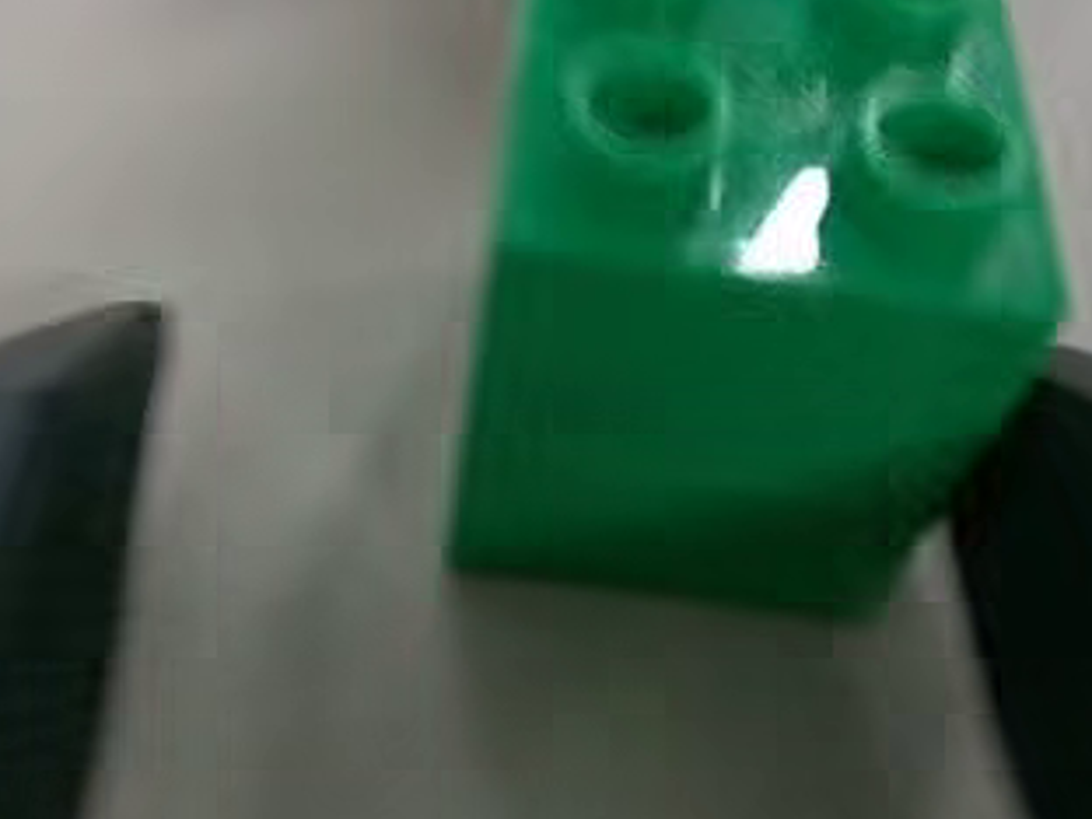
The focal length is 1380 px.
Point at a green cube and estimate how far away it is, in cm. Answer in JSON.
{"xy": [771, 302], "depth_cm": 7.8}
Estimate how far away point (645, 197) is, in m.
0.077
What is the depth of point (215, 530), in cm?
11.1
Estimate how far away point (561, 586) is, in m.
0.107
